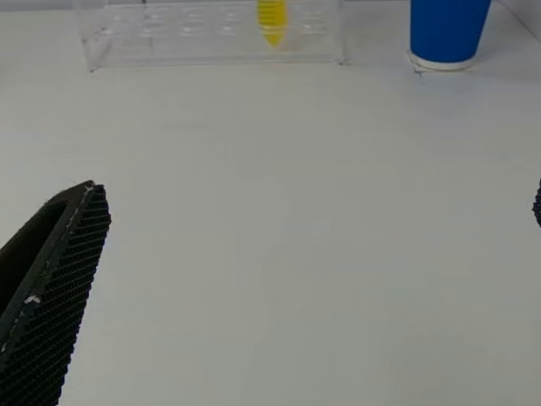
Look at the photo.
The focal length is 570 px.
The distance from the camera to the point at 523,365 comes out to 0.248 meters.
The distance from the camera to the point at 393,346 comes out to 0.260 meters.
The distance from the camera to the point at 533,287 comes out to 0.287 meters.
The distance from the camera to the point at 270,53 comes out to 0.532 meters.
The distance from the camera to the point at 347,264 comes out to 0.305 meters.
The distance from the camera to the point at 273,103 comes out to 0.460 meters.
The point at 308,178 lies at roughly 0.373 meters from the camera.
